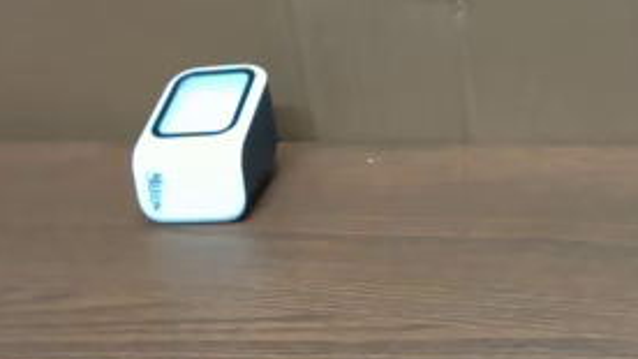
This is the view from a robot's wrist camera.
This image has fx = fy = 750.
Could you work out the distance between point 266,350 and point 380,10? Measure in m. Roughly is fine. Use a full sentence.
The 3D distance between point 266,350 and point 380,10 comes to 0.32 meters.
Point 266,350 or point 153,147: which one is farther away from the camera? Use a full sentence.
Seen from the camera, of point 266,350 and point 153,147 the further one is point 153,147.
What distance is point 546,128 from the camera at? Measure in m. Roughly is fine. Use a full sentence.
Along the camera's viewing axis, point 546,128 is 0.61 meters out.
Judge whether point 380,10 lies more than 1 meter away from the camera. Write 1 for yes and 0 for no.
0
need distance point 481,114 to point 153,147
Measure in m. Roughly is fine. Use a full sentence.
As the crow flies, point 481,114 to point 153,147 is 0.27 meters.
Tell me how far it is between point 176,151 and point 230,121. Measure in m. Roughly is fine. Use a full sentence.
Point 230,121 lies at a distance from point 176,151 of about 0.05 meters.
What distance separates point 481,114 from the camera? Measure in m. Roughly is fine. Use a full sentence.
The distance between the lens and point 481,114 is 0.63 meters.
Report the depth value at point 176,151. Measure in m. Roughly is fine. Use a full sentence.
The depth of point 176,151 is 0.57 meters.
